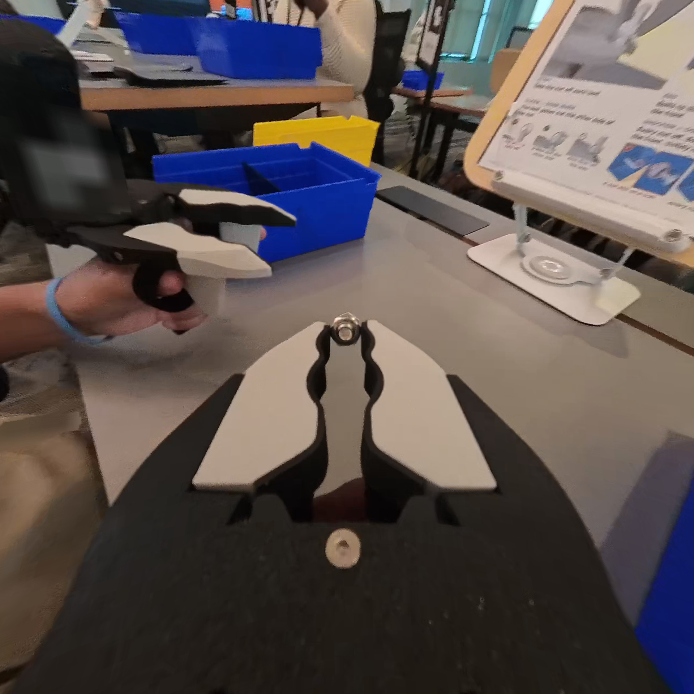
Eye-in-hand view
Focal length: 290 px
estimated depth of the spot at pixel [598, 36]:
322 mm
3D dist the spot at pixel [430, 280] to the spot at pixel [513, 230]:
279 mm
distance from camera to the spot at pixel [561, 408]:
294 mm
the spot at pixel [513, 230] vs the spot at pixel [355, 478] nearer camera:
The spot at pixel [355, 478]
